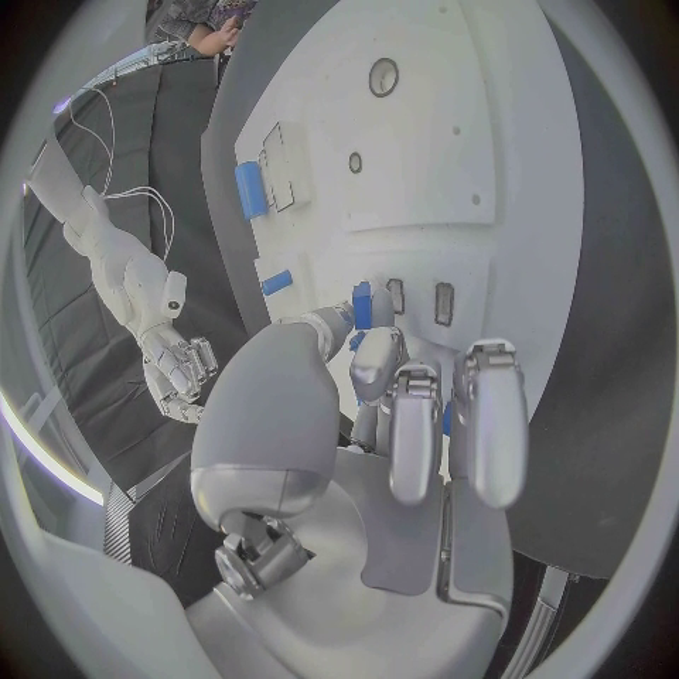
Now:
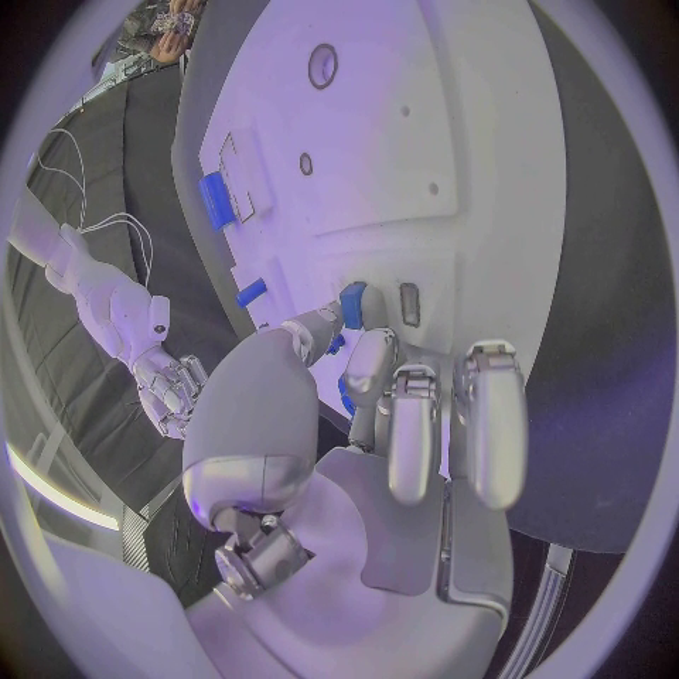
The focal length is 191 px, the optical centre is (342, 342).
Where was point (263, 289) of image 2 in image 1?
[289, 281]
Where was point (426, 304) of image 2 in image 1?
[459, 305]
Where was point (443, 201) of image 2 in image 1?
[483, 211]
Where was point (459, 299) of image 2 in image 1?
[488, 303]
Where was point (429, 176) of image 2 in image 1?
[472, 188]
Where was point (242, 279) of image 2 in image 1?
[265, 271]
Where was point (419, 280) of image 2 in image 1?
[455, 281]
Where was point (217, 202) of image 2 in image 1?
[251, 190]
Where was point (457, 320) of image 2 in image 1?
[485, 323]
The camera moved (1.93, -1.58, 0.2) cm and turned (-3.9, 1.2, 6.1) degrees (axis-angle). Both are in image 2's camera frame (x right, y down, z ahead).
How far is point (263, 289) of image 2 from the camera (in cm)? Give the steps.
Match in image 1: (289, 281)
Lens distortion: too large to triangulate
Depth by eye ≈ 22.3 cm
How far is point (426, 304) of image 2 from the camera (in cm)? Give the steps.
Match in image 1: (459, 305)
Lens distortion: too large to triangulate
Depth by eye ≈ 10.4 cm
